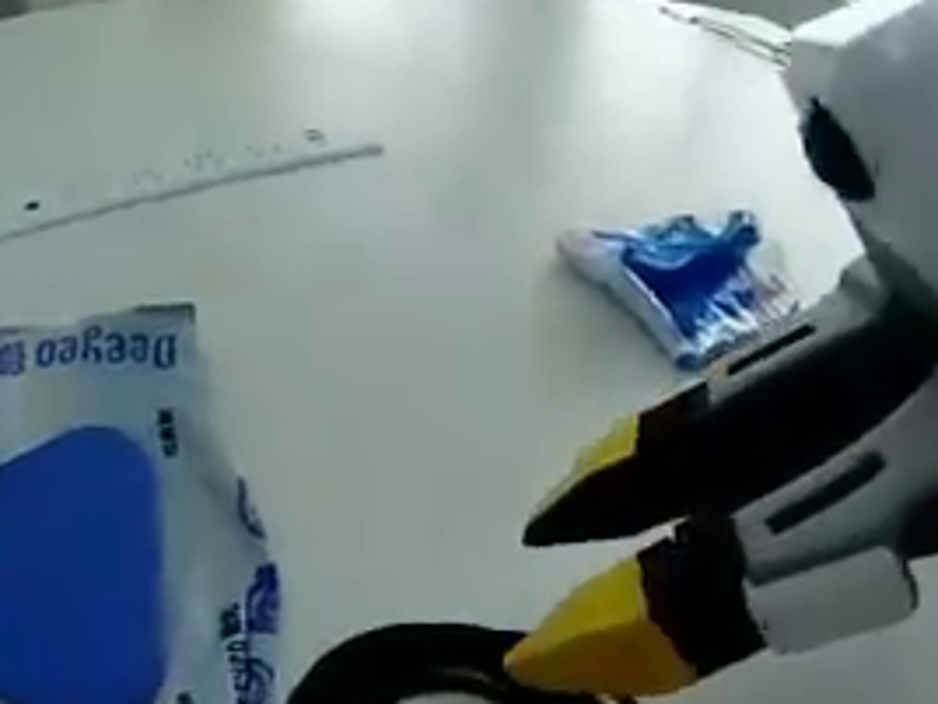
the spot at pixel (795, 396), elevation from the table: 106 millimeters
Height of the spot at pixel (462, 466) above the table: 0 millimeters
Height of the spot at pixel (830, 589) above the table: 109 millimeters
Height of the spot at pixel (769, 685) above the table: 0 millimeters
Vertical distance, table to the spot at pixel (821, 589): 108 millimeters
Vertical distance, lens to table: 201 millimeters
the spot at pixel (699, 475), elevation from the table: 76 millimeters
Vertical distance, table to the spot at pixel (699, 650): 83 millimeters
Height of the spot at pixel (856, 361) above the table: 121 millimeters
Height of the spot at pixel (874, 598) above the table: 112 millimeters
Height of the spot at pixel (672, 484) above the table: 70 millimeters
